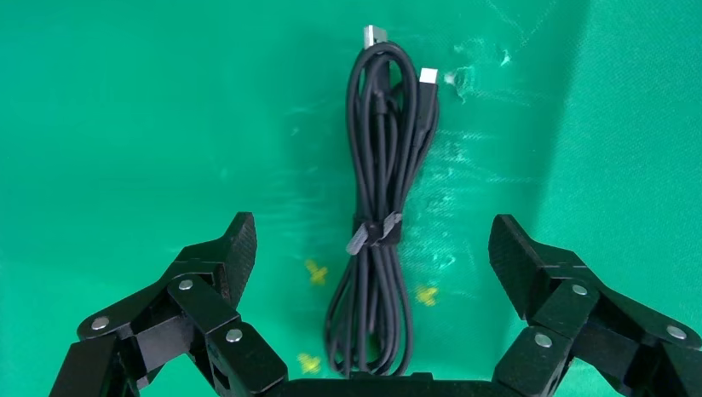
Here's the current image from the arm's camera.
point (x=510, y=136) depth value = 190 millimeters
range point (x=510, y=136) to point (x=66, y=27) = 257 millimeters
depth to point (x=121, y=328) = 92 millimeters
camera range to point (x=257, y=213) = 218 millimeters
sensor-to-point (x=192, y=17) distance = 202 millimeters
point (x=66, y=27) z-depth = 214 millimeters
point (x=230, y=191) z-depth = 218 millimeters
